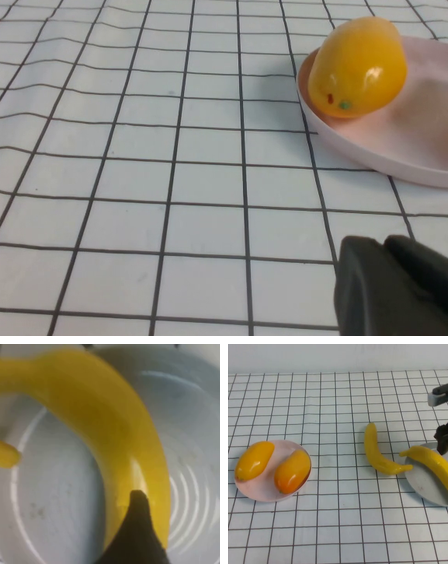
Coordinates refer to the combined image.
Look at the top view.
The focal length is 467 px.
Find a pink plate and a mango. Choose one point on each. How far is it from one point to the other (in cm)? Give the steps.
Pink plate: at (409, 146), depth ≈ 32.4 cm
Mango: at (357, 68), depth ≈ 30.3 cm
Offset in the image plane ≈ 6.5 cm
Depth offset = 32.4 - 30.3 = 2.1 cm
Distance = √(offset in the image plane² + depth offset²) = √(6.5² + 2.1²) = 6.8 cm
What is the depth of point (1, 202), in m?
0.28
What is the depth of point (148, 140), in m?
0.33
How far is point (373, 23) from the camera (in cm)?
32.6
